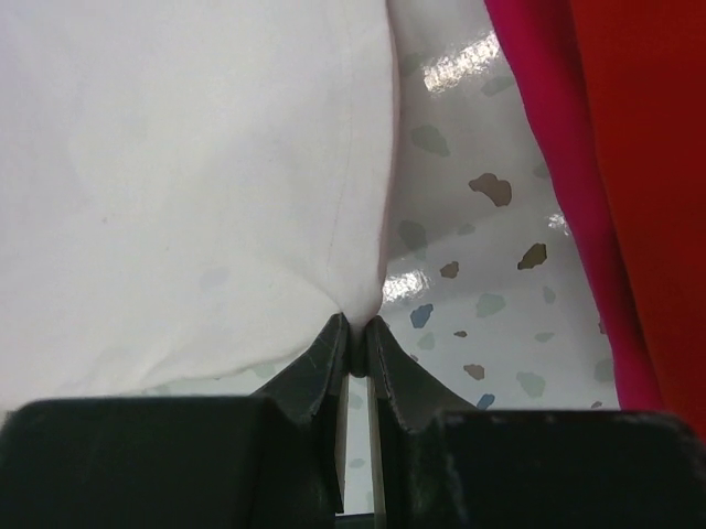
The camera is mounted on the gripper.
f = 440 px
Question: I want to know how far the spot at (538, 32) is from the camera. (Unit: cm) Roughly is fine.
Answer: Roughly 13 centimetres.

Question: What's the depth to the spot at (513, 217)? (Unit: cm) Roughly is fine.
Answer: Roughly 19 centimetres.

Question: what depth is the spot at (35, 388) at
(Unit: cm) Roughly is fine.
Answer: Roughly 34 centimetres.

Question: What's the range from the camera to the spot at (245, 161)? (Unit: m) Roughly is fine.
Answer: Roughly 0.23 metres.

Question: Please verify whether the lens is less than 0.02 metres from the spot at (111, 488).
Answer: Nope.

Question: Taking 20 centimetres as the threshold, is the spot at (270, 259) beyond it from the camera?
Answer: Yep.

